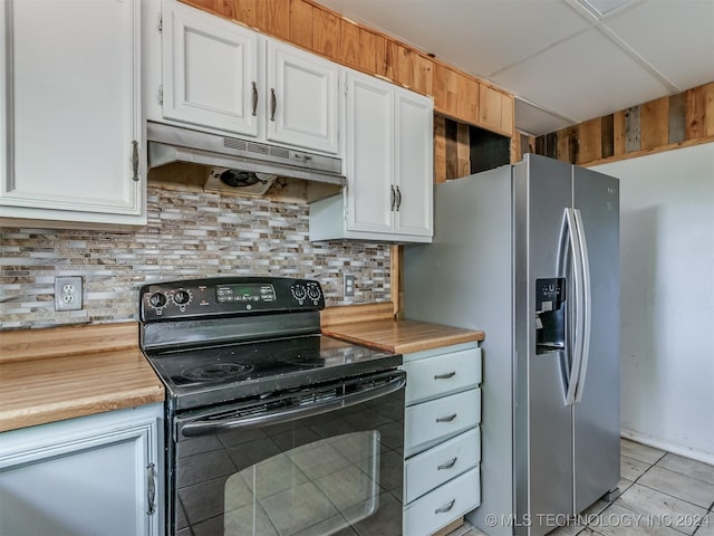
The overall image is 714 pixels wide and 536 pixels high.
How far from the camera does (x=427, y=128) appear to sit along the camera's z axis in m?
2.09

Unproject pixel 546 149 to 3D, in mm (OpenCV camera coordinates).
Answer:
(1659, -1042, 3354)

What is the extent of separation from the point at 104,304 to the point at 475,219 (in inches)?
64.4

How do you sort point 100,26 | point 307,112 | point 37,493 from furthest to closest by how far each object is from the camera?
1. point 307,112
2. point 100,26
3. point 37,493

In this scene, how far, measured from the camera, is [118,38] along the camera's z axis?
122 cm

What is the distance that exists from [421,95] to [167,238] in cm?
147

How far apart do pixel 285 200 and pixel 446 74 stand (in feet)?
4.15

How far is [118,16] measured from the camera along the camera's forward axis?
1216 millimetres

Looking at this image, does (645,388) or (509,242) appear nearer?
(509,242)

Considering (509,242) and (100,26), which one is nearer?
(100,26)

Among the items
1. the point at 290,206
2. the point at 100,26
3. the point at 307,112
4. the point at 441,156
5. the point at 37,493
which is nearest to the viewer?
the point at 37,493

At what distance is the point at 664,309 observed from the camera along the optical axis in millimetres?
2633

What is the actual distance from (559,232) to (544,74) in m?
1.20

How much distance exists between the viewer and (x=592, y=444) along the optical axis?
6.25ft

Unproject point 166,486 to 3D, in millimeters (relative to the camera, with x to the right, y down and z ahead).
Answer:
(-505, 579, 1015)

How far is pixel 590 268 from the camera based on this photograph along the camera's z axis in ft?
6.19

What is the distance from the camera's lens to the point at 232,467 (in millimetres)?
1050

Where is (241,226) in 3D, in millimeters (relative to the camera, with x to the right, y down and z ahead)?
(-533, -193, 1764)

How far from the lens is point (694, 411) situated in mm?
2498

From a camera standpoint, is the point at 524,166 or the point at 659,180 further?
the point at 659,180

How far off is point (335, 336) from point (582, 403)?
124 cm

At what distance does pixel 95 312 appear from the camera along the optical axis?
4.67 ft

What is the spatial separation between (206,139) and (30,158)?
504 millimetres
